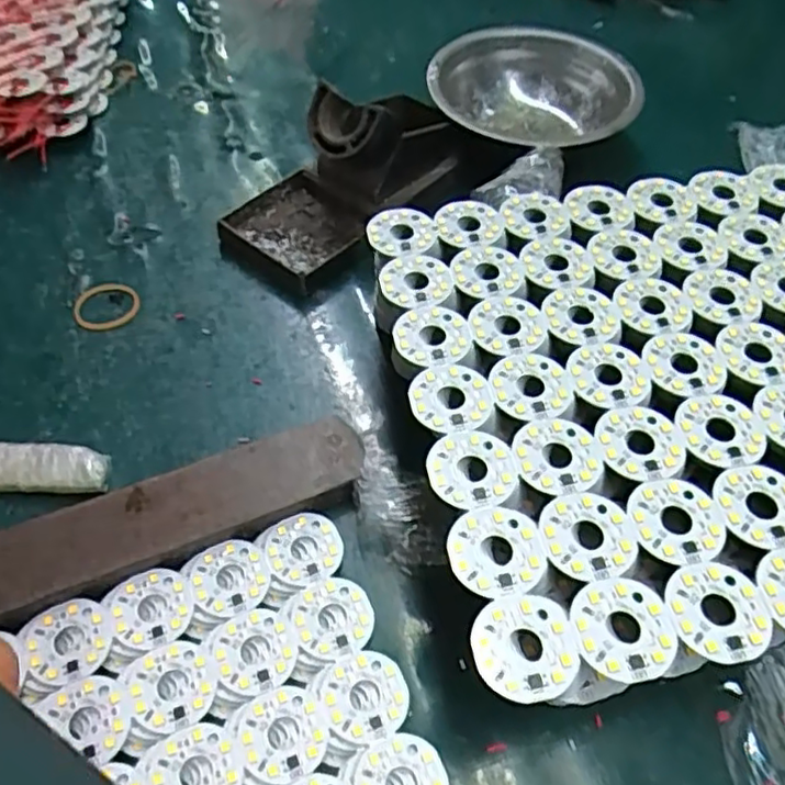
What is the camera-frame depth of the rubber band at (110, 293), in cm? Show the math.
Edges: (72, 307), (140, 307)
True span across the view: about 3.6 cm
Span in pixels = 140 - 72 = 68 px
Focal length: about 700 px
Depth = focal length * true span / span in pixels = 700 * 3.6 / 68 = 37.1 cm
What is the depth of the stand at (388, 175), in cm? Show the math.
Edges: (433, 107), (300, 290)
True span across the view: about 13.0 cm
Span in pixels = sqrt((433 - 300)^2 + (290 - 107)^2) = 226 px
Depth = focal length * true span / span in pixels = 700 * 13.0 / 226 = 40.3 cm
